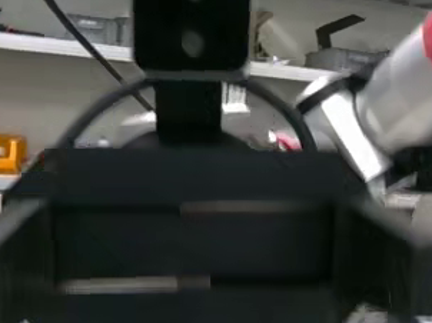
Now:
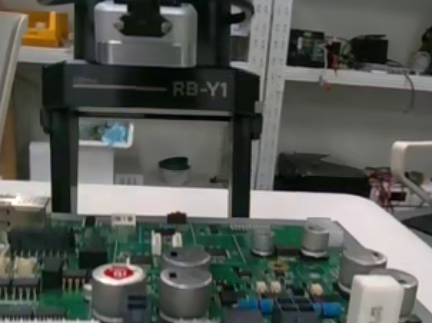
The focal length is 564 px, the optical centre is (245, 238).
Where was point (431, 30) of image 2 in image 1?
hidden
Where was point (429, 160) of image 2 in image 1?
hidden
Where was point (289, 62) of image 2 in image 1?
hidden
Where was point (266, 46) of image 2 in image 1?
hidden
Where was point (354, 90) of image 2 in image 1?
hidden
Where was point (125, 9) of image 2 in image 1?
out of view
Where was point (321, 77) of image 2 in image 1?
hidden
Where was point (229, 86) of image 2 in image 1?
out of view
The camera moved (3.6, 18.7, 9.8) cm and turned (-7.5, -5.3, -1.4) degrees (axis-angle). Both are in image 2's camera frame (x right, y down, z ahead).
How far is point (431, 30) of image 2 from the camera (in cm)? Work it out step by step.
Same point in image 1: hidden, so can't triangulate
Depth by eye ≈ 283.4 cm
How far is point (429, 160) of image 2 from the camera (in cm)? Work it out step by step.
Same point in image 1: hidden, so can't triangulate
Depth by eye ≈ 184.5 cm
